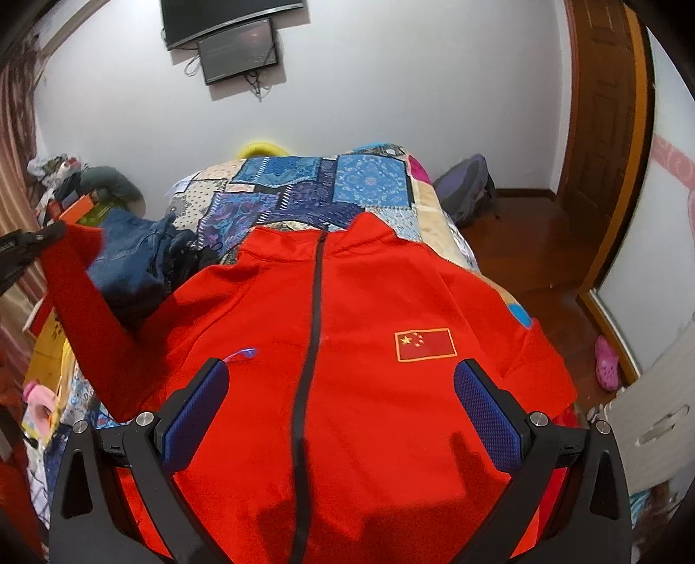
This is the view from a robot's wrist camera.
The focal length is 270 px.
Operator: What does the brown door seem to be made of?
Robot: Wood
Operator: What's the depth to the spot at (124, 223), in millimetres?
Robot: ~401 mm.
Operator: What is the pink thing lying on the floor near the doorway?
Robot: A pink clog-style shoe
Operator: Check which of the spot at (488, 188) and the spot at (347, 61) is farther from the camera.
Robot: The spot at (488, 188).
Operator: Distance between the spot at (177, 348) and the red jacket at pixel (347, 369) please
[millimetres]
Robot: ~253 mm.
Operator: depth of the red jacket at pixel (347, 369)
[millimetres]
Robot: ~235 mm.
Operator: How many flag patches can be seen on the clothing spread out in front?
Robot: There is one flag patch.
